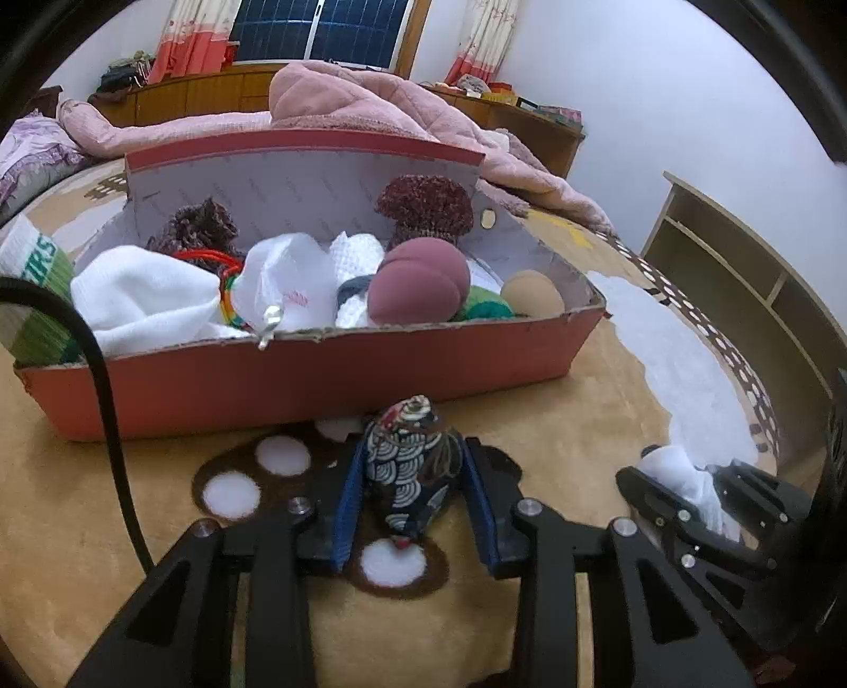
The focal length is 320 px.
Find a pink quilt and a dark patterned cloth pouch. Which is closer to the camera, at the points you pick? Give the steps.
Pink quilt: pixel (310, 94), depth: about 29.1 cm
Dark patterned cloth pouch: pixel (413, 467), depth: about 9.6 cm
Comparison: 9.6 < 29.1
Answer: dark patterned cloth pouch
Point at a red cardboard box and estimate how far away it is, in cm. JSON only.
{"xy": [316, 182], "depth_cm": 19.9}
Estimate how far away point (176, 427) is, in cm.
10.2
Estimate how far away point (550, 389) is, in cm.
17.0
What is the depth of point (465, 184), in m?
0.234
